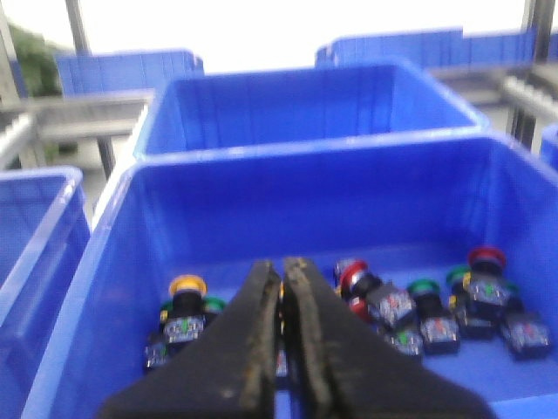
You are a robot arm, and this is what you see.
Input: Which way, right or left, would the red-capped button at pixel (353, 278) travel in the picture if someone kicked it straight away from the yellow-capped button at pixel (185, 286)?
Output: right
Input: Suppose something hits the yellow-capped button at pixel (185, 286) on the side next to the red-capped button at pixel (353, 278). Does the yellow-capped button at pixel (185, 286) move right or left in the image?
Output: left
